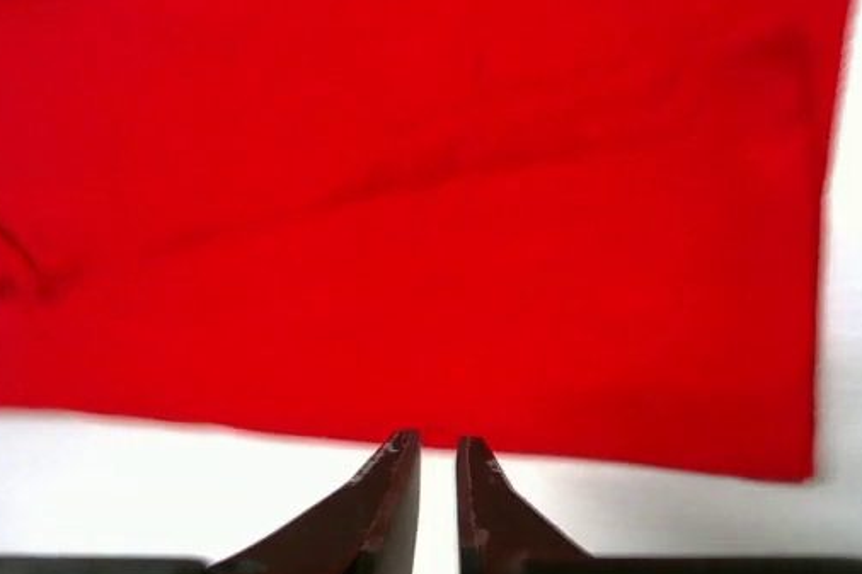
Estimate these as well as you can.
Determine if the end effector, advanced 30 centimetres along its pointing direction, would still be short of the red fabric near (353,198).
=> nope
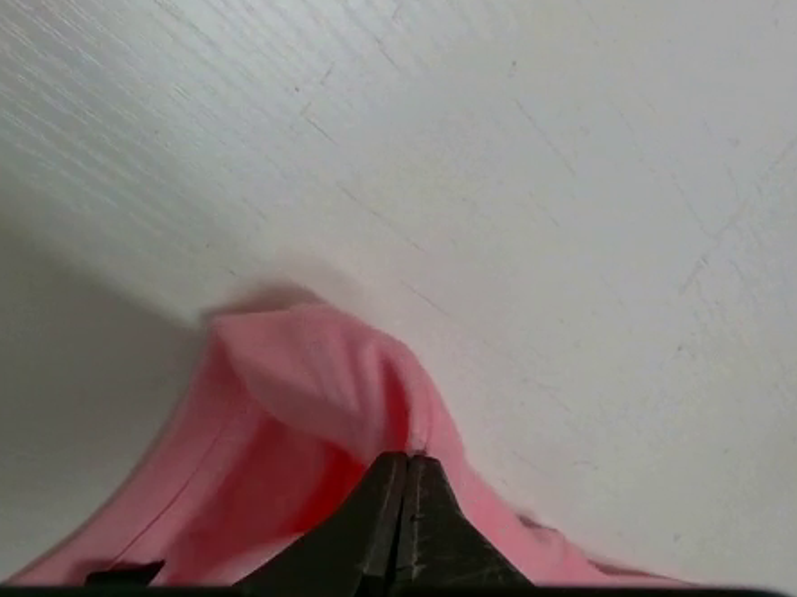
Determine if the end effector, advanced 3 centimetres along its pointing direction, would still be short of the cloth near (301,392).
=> nope
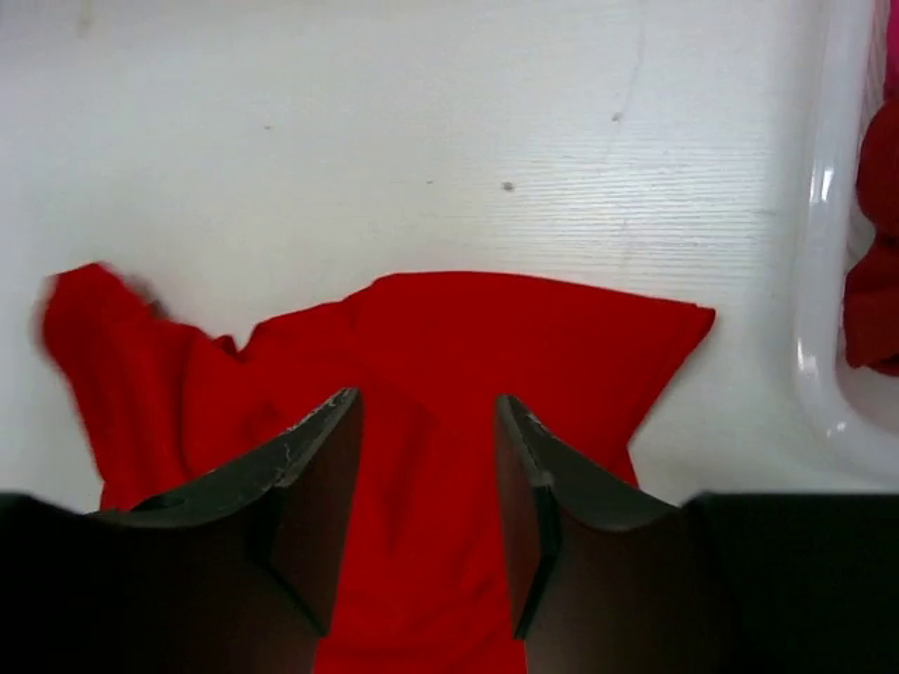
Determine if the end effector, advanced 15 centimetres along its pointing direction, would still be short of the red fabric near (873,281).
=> nope
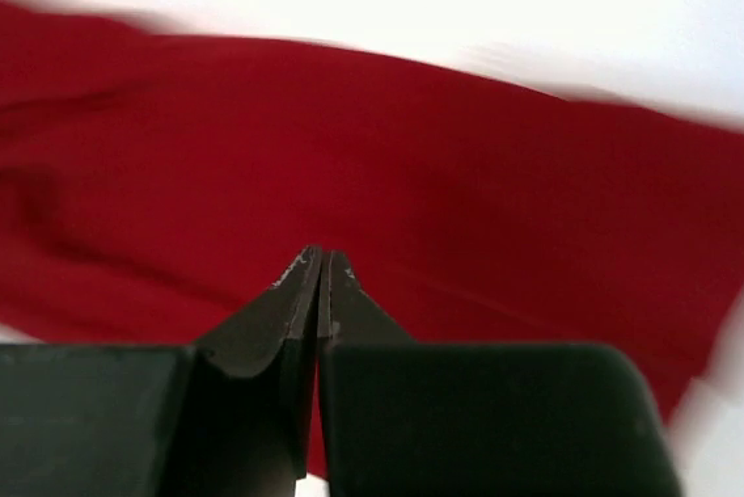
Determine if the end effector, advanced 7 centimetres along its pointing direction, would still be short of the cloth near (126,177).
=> yep
